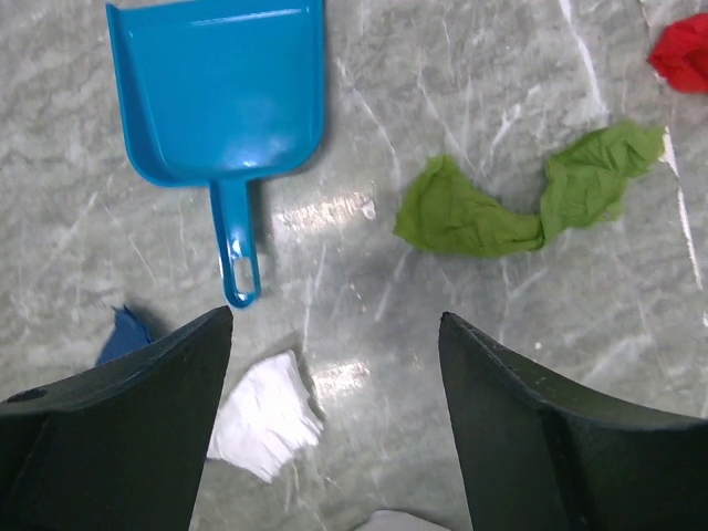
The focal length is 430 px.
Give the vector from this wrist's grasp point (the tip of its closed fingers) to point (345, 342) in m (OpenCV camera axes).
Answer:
(0.002, 0.030, 0.128)

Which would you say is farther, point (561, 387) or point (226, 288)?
point (226, 288)

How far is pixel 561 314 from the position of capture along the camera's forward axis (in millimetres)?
266

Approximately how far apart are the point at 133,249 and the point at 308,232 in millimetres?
115

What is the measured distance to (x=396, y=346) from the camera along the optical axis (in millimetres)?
276

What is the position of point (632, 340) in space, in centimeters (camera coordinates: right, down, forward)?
(17.3, 4.4, 26.5)

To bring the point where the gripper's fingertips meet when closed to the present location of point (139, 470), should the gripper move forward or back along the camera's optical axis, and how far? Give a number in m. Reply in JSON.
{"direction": "back", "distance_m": 0.064}

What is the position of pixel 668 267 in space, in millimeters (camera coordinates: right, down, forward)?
(190, -1, 258)

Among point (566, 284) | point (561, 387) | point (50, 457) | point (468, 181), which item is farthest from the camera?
point (566, 284)

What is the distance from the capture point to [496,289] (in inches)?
10.50

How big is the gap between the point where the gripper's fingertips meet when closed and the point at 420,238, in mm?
123

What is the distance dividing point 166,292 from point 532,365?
246 mm

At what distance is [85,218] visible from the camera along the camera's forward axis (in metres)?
0.28

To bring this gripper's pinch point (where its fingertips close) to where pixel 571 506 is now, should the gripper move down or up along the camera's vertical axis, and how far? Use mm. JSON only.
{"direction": "down", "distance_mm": 18}

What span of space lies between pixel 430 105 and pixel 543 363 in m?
0.17

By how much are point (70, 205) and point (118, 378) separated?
0.24m

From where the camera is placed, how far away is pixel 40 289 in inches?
11.30

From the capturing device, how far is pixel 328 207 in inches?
10.52

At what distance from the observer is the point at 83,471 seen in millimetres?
68

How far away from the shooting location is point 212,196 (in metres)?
0.25

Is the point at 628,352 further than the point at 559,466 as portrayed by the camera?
Yes

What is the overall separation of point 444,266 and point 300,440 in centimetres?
14.4

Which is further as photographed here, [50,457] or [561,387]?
[561,387]

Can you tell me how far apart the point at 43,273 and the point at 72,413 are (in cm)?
27.5

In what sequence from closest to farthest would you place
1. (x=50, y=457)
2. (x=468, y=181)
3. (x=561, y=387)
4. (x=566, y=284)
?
(x=50, y=457)
(x=561, y=387)
(x=468, y=181)
(x=566, y=284)

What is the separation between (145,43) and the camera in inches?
10.15

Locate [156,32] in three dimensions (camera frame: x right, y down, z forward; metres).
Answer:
(-0.117, -0.141, 0.257)
